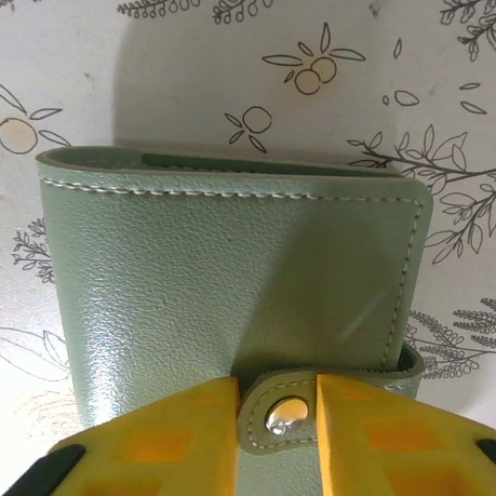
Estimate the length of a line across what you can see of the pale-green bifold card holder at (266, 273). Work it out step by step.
True size ≈ 7.1 cm
Opposite edges: (60, 314), (404, 333)
Size in pixels = √((404 − 60)² + (333 − 314)²) = 345 px
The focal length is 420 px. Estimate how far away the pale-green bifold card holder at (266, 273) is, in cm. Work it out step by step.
Distance = focal length × true size / size in pixels = 420 × 7.1 / 345 = 8.6 cm
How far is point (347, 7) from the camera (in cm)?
8.0
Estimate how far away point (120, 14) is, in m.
0.081
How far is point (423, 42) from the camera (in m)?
0.082
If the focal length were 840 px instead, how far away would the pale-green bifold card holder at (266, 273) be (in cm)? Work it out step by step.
Distance = focal length × true size / size in pixels = 840 × 7.1 / 345 = 17.3 cm
